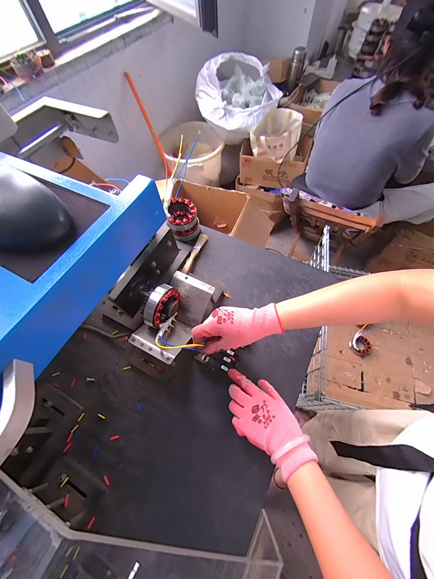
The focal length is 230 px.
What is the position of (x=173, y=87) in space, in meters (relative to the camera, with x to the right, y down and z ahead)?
(-0.249, -1.161, 1.322)

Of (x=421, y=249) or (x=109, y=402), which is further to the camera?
(x=421, y=249)

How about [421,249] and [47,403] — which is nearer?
[47,403]

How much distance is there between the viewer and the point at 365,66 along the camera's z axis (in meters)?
1.04

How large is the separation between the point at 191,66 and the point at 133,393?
167.4 cm

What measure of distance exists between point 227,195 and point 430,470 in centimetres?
110.6

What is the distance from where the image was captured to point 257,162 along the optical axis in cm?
124.6

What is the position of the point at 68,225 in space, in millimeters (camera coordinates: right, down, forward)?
(-113, -49, 176)

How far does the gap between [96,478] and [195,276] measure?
1.387ft

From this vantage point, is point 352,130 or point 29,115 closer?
point 29,115

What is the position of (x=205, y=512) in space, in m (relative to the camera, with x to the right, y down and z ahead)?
(-0.018, 0.357, 0.367)

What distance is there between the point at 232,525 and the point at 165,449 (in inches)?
5.97

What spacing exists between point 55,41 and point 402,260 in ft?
5.93

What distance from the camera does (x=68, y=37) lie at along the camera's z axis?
3.087 feet

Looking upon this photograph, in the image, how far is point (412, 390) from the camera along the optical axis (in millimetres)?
987

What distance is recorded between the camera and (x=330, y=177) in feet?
2.92

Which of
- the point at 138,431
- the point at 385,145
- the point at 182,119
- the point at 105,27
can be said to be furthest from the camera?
the point at 182,119

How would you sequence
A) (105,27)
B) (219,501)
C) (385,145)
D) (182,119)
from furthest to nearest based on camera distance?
(182,119) > (105,27) > (385,145) > (219,501)

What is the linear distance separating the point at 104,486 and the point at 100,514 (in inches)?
1.36

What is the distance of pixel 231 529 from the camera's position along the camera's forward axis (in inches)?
14.09

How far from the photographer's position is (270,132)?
1196mm

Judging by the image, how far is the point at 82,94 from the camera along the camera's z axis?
0.98 metres

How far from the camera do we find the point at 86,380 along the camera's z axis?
18.50 inches
